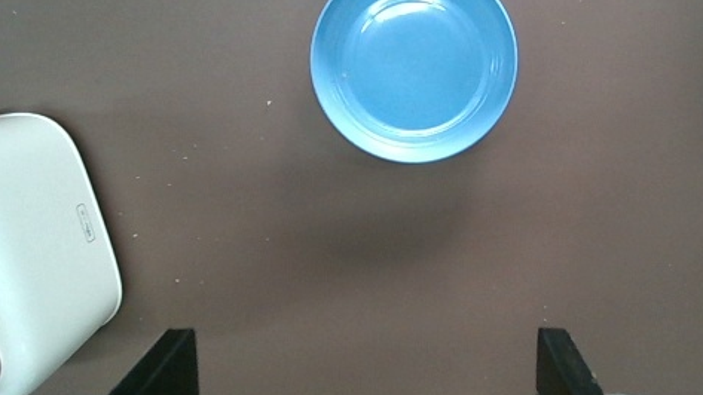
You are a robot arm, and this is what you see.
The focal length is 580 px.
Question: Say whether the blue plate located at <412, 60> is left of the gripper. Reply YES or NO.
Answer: NO

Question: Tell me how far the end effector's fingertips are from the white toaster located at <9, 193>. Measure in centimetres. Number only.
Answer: 42.7

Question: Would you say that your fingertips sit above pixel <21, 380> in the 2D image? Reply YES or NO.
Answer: YES

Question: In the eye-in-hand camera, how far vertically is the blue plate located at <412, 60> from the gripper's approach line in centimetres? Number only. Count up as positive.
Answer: +8.7

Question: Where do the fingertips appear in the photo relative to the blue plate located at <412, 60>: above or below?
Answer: below

